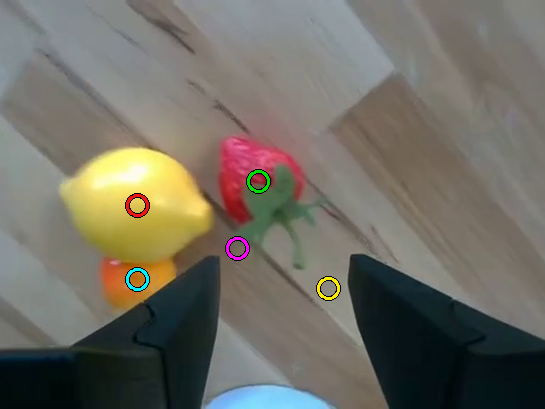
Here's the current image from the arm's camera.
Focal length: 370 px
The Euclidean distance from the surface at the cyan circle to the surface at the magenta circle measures five centimetres.
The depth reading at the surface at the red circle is thirteen centimetres.
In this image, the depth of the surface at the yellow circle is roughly seventeen centimetres.
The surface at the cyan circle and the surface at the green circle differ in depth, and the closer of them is the surface at the green circle.
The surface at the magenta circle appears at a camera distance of seventeen centimetres.
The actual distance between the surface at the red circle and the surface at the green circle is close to four centimetres.
